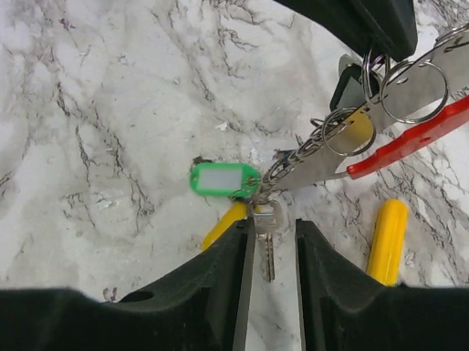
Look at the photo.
Question: How much reach is still needed along the approach axis to get level with the green-tagged key? Tell me briefly.
Answer: Approx. 7.3 cm.

Question: What lateral offset do the fingertips have to make up to be aligned with the green-tagged key? Tell me briefly.
Answer: 2.8 cm left, roughly.

